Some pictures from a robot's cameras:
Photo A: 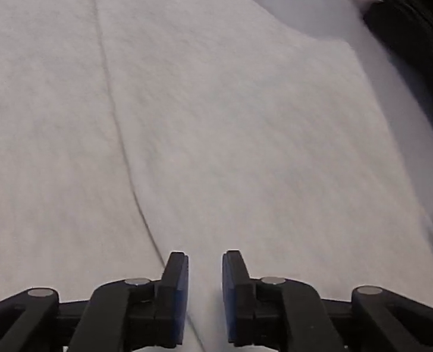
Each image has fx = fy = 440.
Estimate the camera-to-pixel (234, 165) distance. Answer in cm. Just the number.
26.0
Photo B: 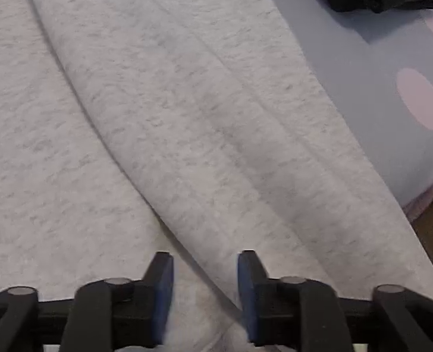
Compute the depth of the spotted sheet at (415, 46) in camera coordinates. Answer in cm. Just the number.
46.6
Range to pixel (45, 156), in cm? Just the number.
22.0
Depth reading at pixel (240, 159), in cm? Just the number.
24.9
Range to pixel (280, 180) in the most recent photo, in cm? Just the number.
24.3
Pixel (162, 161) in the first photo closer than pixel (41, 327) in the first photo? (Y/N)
N.
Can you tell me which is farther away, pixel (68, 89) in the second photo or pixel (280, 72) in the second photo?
pixel (280, 72) in the second photo
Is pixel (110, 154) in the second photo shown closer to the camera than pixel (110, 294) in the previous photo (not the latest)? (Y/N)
N.
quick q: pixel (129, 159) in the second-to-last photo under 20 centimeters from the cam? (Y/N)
N.
